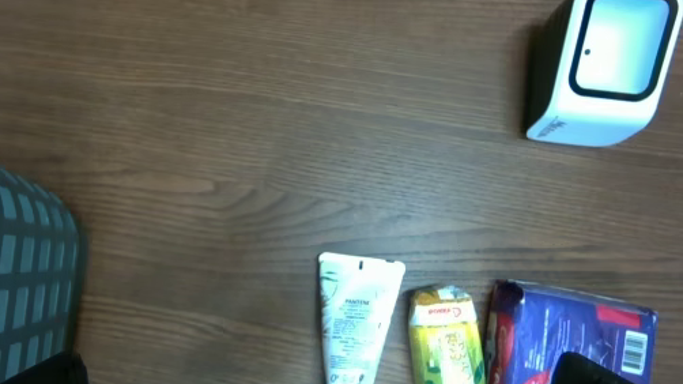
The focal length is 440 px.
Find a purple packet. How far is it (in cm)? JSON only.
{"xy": [550, 322], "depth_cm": 35.1}
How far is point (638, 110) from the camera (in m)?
0.363
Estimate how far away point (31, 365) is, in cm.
30.8
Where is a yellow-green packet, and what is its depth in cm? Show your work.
Location: (444, 334)
Opposite edges: (415, 378), (483, 370)
Apparent span = sqrt((483 - 415)^2 + (378 - 370)^2) = 68 px
True span ≈ 5.5 cm
Distance from the camera = focal length * true span / apparent span = 440 * 5.5 / 68 = 35.6 cm
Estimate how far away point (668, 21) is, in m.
0.348
